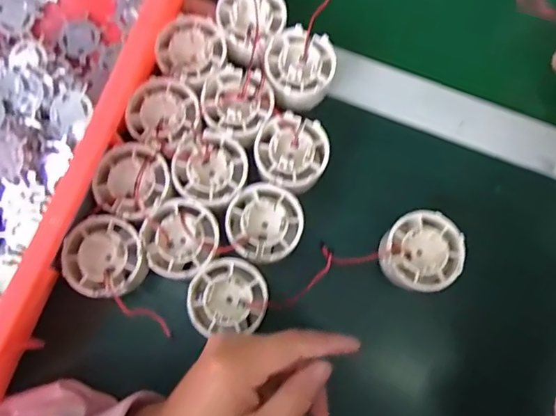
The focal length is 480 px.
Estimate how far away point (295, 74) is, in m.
0.350
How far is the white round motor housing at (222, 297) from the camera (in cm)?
32.3
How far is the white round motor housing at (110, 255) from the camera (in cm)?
33.0
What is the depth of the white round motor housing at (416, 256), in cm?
33.2
